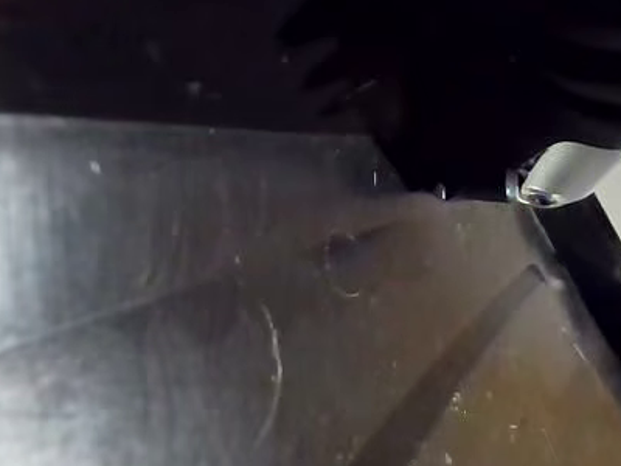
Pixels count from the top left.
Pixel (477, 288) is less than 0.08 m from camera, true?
Nope
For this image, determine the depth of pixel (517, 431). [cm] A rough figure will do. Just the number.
12
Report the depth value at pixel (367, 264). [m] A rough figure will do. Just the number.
0.08
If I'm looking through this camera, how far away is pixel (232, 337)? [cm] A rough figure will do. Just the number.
7
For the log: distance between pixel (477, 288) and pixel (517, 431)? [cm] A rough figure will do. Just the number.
4
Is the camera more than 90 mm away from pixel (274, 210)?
Nope
